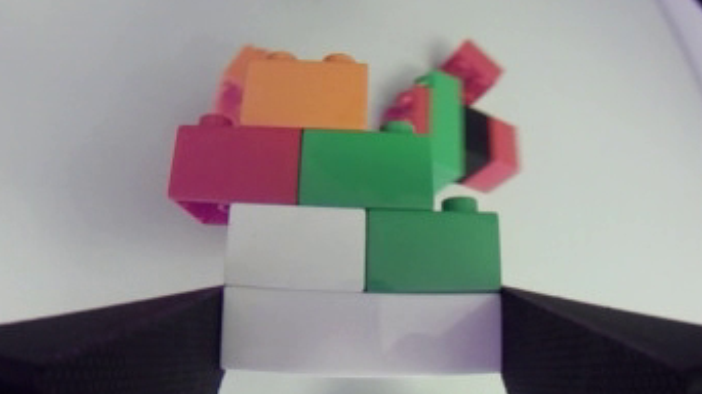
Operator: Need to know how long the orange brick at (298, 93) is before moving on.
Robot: Approximately 1.3 inches.
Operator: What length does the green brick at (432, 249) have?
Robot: Approximately 1.3 inches.
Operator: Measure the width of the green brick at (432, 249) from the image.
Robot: Approximately 0.8 inches.
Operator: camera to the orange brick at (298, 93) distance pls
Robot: Approximately 4.7 inches.
